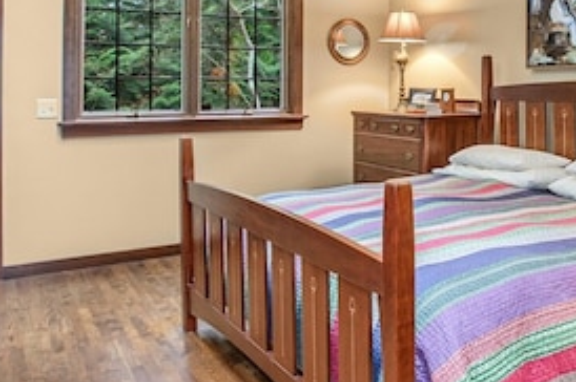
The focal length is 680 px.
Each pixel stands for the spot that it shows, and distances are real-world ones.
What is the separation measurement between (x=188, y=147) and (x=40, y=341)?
113cm

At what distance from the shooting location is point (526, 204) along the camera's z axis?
9.99 feet

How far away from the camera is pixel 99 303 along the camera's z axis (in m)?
4.06

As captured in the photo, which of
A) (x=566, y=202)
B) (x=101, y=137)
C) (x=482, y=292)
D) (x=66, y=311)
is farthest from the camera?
(x=101, y=137)

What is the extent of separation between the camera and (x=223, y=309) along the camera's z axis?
3097 mm

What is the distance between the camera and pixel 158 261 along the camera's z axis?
4923 millimetres

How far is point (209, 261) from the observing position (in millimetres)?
3210

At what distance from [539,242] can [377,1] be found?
361 cm

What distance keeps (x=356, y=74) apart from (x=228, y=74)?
1.06 metres

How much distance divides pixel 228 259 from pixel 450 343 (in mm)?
1357

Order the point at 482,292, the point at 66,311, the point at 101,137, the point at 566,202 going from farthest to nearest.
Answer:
1. the point at 101,137
2. the point at 66,311
3. the point at 566,202
4. the point at 482,292

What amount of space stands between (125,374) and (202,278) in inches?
20.0

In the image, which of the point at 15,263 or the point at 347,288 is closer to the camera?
the point at 347,288

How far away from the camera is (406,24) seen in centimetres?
485

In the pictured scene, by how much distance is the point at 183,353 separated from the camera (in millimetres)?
3250

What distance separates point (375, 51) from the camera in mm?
5523

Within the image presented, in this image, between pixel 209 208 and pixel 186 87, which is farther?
pixel 186 87

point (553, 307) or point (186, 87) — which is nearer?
point (553, 307)

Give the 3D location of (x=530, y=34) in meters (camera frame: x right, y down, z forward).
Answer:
(1.53, -0.98, 4.00)

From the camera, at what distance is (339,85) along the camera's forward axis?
5413mm

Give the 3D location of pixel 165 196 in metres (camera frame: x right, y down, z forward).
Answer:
(-0.81, 0.02, 4.96)

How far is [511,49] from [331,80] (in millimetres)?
1612

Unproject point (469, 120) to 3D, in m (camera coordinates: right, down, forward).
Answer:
(1.26, -0.48, 4.53)
